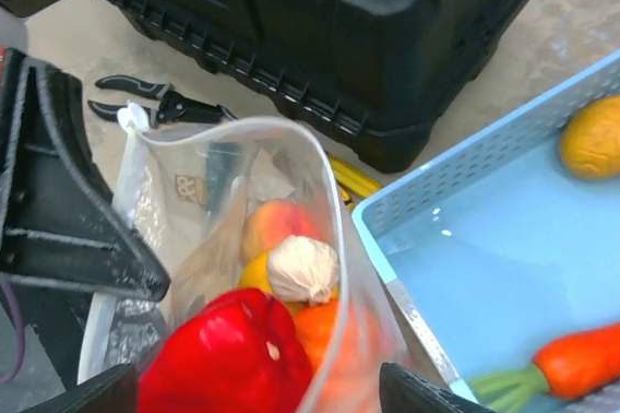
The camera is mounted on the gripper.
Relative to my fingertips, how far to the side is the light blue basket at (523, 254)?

right by 22.6 centimeters

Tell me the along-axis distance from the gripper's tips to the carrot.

approximately 11.3 centimeters

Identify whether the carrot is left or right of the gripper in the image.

right

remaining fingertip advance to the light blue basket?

approximately 21.1 centimeters

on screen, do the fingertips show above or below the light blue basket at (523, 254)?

below

